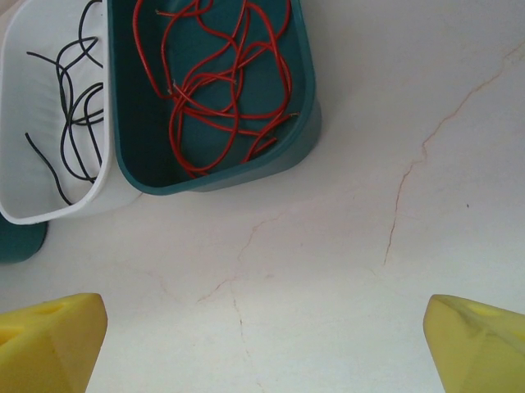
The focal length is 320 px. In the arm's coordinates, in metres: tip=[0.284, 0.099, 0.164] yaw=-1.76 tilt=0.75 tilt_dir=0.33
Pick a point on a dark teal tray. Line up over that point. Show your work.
Dark teal tray: pixel (150, 167)
Spot straight below the gripper: (352, 276)
Offset right in the picture ≈ -0.154 m
Offset up in the picture ≈ 0.086 m
Picture right, in the arm's axes = (cos(yaw), sin(yaw)) = (cos(-1.76), sin(-1.76)) = (-0.188, -0.982)
Picture up, in the arm's axes = (-sin(yaw), cos(yaw)) = (0.982, -0.188)
Move = offset right * picture right + offset up * picture up = -0.154 * (-0.188, -0.982) + 0.086 * (0.982, -0.188) = (0.113, 0.135) m
New position = tip + move = (0.284, 0.099) + (0.113, 0.135) = (0.397, 0.234) m
Distance to move = sqrt(0.113^2 + 0.135^2) = 0.176 m
Lined up before moving (within 0.02 m)? 0.176 >= 0.02, so no
